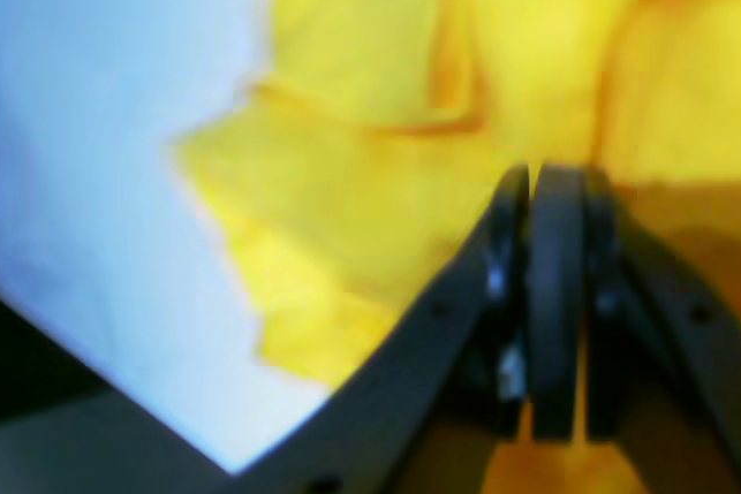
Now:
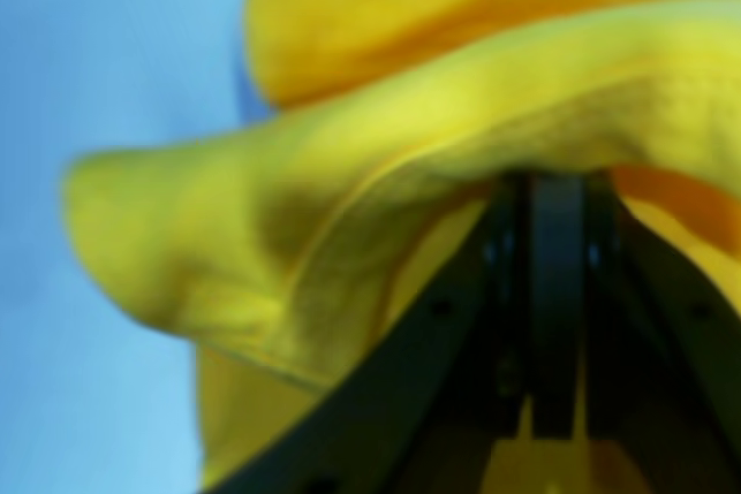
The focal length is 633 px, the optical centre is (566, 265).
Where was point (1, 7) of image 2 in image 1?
out of view
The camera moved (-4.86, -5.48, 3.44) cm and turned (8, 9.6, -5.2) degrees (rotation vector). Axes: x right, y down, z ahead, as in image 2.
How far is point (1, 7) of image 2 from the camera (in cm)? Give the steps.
Match in image 1: out of view, so can't triangulate
Depth by eye ≈ 20.9 cm
